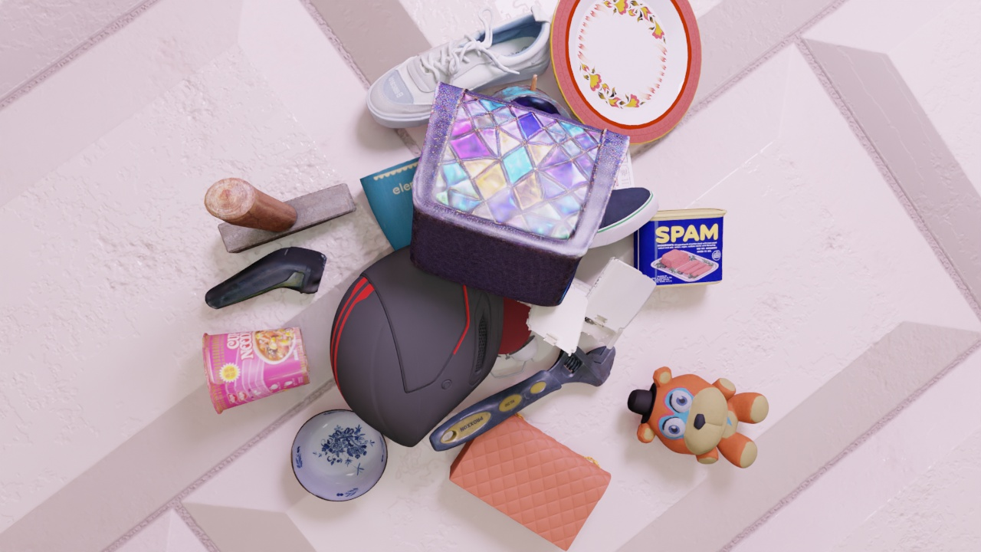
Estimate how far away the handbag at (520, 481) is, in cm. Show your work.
Edges: (467, 443), (588, 517)
Physical span parallel to the image plane ≈ 17.9 cm
Span in the image = √((588 − 467)² + (517 − 443)²) = 142 px
Focal length ≈ 700 px
Depth = focal length × physical span ÷ span in the image = 700 × 17.9 ÷ 142 = 88.2 cm
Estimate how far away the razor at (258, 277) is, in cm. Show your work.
Edges: (206, 292), (323, 273)
Physical span parallel to the image plane ≈ 14.3 cm
Span in the image = √((323 − 206)² + (292 − 273)²) = 119 px
Depth = focal length × physical span ÷ span in the image = 700 × 14.3 ÷ 119 = 84.1 cm
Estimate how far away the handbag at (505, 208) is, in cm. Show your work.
Edges: (414, 174), (599, 226)
Physical span parallel to the image plane ≈ 20.1 cm
Span in the image = √((599 − 414)² + (226 − 174)²) = 192 px
Depth = focal length × physical span ÷ span in the image = 700 × 20.1 ÷ 192 = 73.3 cm
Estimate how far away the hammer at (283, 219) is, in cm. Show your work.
Edges: (218, 230), (346, 184)
Physical span parallel to the image plane ≈ 14.0 cm
Span in the image = √((346 − 218)² + (230 − 184)²) = 136 px
Depth = focal length × physical span ÷ span in the image = 700 × 14.0 ÷ 136 = 72.1 cm
